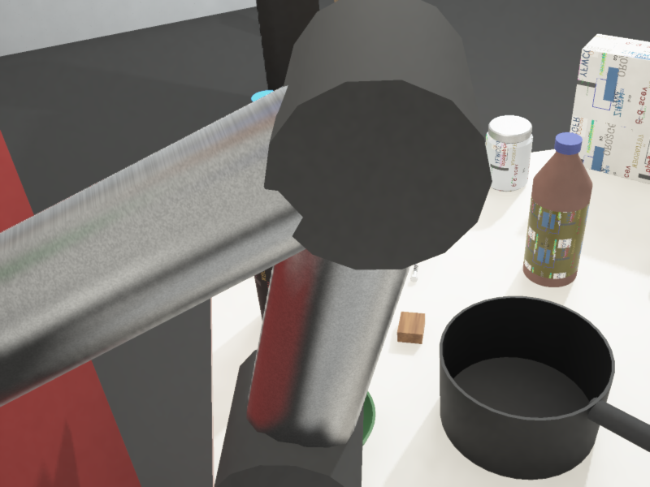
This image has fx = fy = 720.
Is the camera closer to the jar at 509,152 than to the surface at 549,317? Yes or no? no
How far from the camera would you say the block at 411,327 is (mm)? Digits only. 870
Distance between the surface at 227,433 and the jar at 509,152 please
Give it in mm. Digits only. 690
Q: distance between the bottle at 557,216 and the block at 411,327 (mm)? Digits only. 221
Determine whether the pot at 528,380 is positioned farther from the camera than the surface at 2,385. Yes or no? yes
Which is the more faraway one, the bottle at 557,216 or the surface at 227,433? bottle at 557,216
